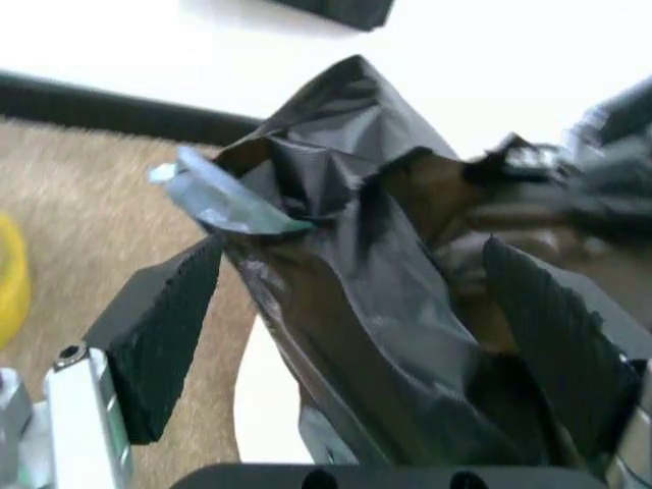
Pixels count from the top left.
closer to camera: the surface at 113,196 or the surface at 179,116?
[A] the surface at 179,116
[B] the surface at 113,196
[B]
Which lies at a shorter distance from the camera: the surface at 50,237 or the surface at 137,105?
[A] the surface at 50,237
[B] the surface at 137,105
[A]
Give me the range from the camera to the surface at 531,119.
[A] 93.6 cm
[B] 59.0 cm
[B]
